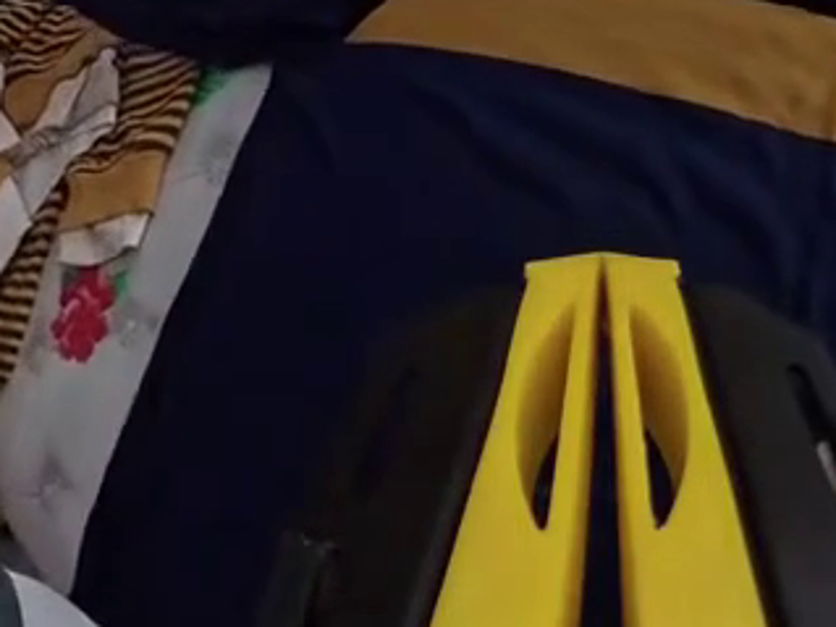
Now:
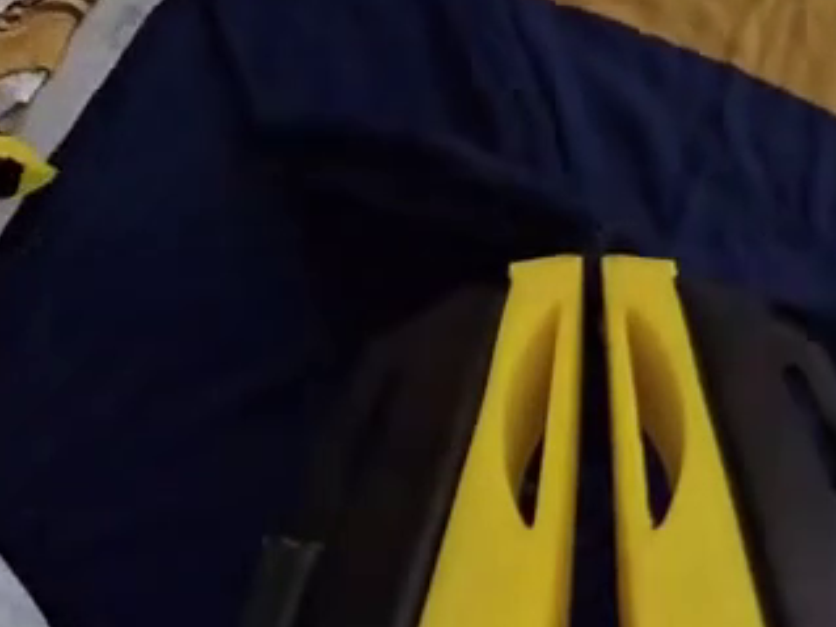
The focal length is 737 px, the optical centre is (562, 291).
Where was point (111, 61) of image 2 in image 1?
[214, 195]
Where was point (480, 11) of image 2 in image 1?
[575, 113]
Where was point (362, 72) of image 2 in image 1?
[473, 190]
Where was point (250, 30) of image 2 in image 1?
[350, 155]
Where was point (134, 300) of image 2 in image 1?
[293, 439]
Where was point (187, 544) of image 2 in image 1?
out of view
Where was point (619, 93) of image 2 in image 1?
[728, 185]
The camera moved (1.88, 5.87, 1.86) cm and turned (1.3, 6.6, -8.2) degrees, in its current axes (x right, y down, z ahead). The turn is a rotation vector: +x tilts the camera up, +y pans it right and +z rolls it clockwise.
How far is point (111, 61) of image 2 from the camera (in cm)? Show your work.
Match in image 1: (214, 195)
Lens distortion: too large to triangulate
Depth ≈ 42.0 cm
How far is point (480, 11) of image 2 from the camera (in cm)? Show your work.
Match in image 1: (575, 113)
Lens distortion: too large to triangulate
Depth ≈ 36.6 cm
